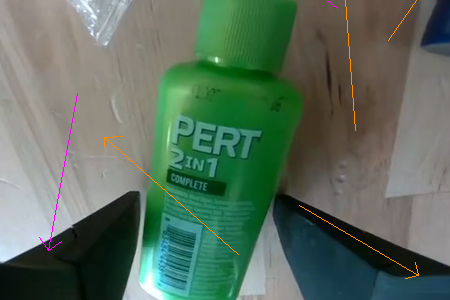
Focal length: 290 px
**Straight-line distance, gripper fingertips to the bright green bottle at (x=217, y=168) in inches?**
1.6 in

